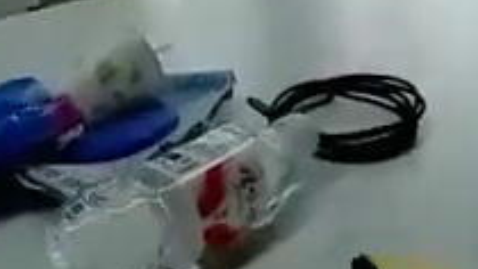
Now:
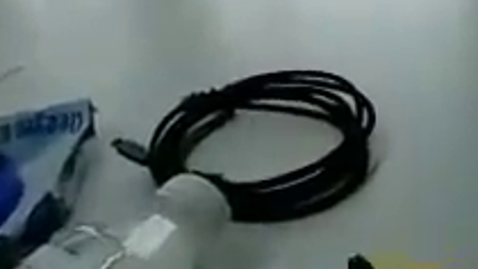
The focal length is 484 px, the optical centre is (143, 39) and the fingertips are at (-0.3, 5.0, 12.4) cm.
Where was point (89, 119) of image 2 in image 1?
[230, 85]
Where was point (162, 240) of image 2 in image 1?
[278, 144]
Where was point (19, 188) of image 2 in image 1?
[176, 119]
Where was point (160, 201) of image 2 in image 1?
[279, 125]
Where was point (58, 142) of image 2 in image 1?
[206, 95]
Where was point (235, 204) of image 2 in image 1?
[321, 144]
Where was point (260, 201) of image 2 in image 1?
[335, 149]
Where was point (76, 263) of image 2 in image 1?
[232, 138]
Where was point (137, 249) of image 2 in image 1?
[264, 140]
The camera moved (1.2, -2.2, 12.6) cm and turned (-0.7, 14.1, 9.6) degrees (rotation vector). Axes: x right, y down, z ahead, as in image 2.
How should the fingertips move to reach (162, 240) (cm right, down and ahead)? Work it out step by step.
In image 1: (278, 144)
Lens distortion: too large to triangulate
Depth by eye ~ 15.6 cm
Right of the camera ~ 0.7 cm
Down from the camera ~ 6.9 cm
Offset = (right, down, depth) - fingertips = (0.7, 6.9, 15.6) - (-0.3, 5.0, 12.4) = (1.0, 1.9, 3.2) cm
Between the fingers? no
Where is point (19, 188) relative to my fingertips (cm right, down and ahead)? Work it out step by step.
In image 1: (176, 119)
Lens distortion: too large to triangulate
Depth by eye ~ 25.7 cm
Right of the camera ~ -7.0 cm
Down from the camera ~ 8.3 cm
Offset = (right, down, depth) - fingertips = (-7.0, 8.3, 25.7) - (-0.3, 5.0, 12.4) = (-6.7, 3.3, 13.3) cm
Between the fingers? no
